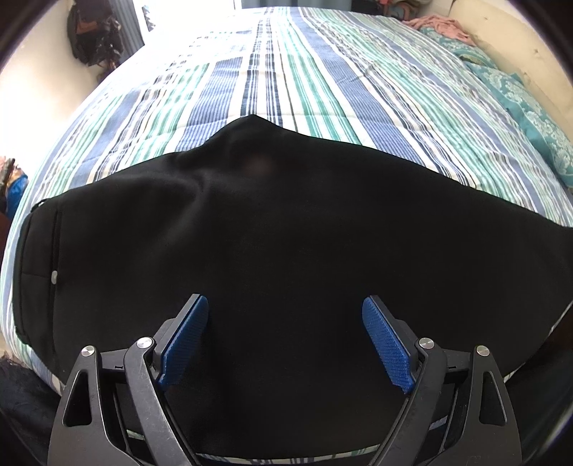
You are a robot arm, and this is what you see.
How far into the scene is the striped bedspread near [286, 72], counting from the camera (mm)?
293 millimeters
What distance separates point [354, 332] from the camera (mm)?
120 millimeters
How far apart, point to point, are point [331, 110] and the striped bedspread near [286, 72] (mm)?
140 millimeters
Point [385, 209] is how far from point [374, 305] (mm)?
83 millimeters
